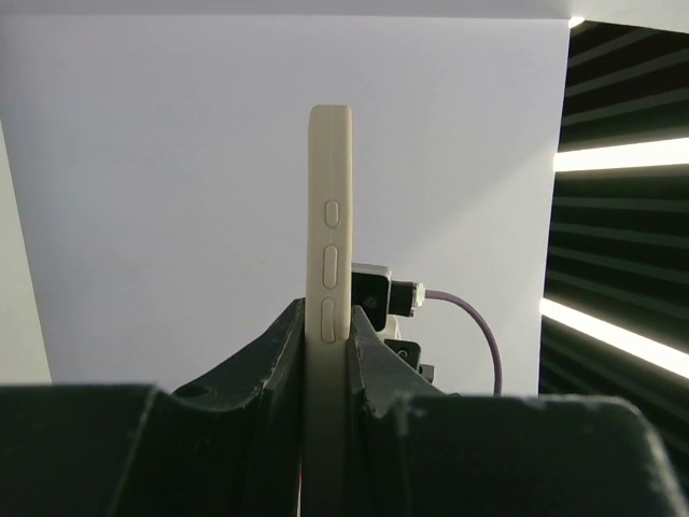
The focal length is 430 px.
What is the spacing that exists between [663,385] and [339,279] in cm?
236.3

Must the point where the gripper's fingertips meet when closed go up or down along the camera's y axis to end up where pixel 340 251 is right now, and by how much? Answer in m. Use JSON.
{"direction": "up", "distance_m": 0.020}

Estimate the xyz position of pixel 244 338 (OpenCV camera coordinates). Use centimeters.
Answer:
(-17.5, 13.5, 76.0)

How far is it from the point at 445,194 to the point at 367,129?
0.19 meters

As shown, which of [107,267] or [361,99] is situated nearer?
[107,267]

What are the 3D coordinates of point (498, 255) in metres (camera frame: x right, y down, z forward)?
(0.318, -0.015, 0.858)

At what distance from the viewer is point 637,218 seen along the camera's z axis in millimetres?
1973

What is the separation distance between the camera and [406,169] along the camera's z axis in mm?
781

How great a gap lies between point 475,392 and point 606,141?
1806mm

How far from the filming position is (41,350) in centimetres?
62.2

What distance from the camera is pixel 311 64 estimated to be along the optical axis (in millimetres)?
707

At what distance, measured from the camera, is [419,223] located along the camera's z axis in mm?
806

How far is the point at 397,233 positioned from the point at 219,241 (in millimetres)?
325

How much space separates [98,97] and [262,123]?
251mm

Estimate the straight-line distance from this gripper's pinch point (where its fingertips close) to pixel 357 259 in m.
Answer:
0.65

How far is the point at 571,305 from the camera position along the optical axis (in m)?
2.45

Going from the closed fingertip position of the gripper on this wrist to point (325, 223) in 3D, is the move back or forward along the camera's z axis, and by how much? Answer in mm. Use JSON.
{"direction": "back", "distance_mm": 33}

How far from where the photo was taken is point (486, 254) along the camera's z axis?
2.790ft

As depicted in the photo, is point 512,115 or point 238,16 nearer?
point 238,16

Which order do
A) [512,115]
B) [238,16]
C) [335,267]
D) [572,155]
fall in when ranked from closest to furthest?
1. [335,267]
2. [238,16]
3. [512,115]
4. [572,155]

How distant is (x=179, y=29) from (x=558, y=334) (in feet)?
8.48

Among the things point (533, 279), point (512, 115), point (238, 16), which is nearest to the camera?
point (238, 16)

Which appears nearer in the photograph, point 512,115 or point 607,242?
point 512,115

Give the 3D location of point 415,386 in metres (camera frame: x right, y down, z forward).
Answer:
(0.014, 0.023, 0.079)

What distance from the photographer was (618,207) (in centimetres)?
207.8

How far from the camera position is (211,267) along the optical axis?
72.7 centimetres

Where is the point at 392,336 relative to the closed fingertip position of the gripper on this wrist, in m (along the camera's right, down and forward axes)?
(0.038, 0.032, 0.133)
